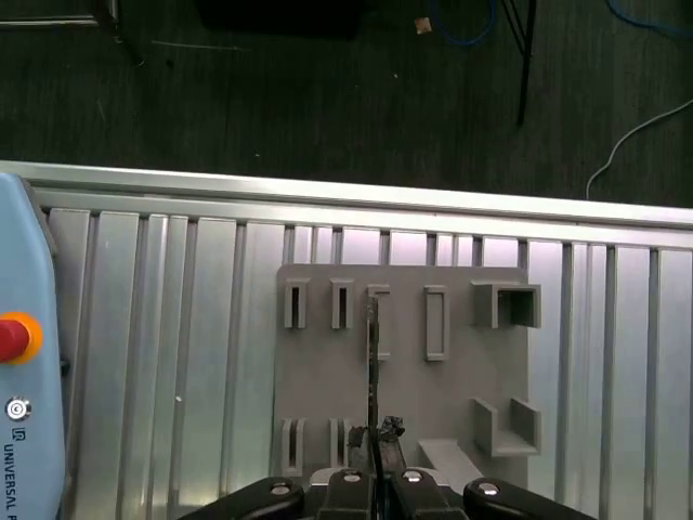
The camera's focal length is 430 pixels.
- Can you tell how far the point at (500, 70) is from the camera? Roughly is fine.
- 121 cm
- For this image, determine the depth of the grey slotted holder at (454, 389). Roughly is fine.
- 35 cm
- Judging by depth only, is the point at (20, 283) nearer to the viewer than the point at (260, 142)? (yes/no)
- yes
- Which of the point at (18, 297) and the point at (534, 152) is the camera farther from?
- the point at (534, 152)
- What's the range from the camera to the point at (684, 403)? Roughly is fine.
- 37 cm
- How far does the camera sit from the point at (492, 73)? Roughly is fine.
- 121 cm
- Straight-line distance, the point at (500, 70) to the grey slotted holder at (454, 389)? Roughly is fine.
- 114 cm
